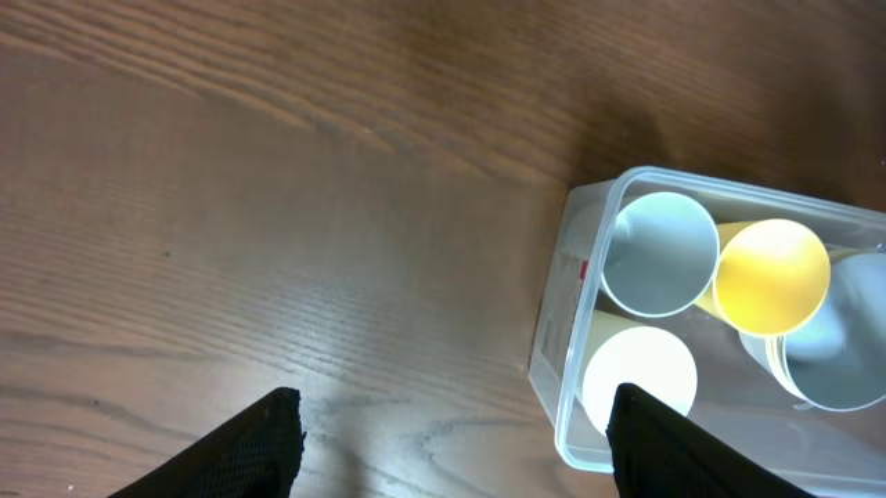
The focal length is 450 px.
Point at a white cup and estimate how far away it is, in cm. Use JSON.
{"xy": [662, 256], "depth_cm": 31.4}
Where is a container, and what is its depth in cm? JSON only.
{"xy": [820, 447], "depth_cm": 41.5}
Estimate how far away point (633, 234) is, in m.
0.35
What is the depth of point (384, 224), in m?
0.34
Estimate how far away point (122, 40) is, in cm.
29.7
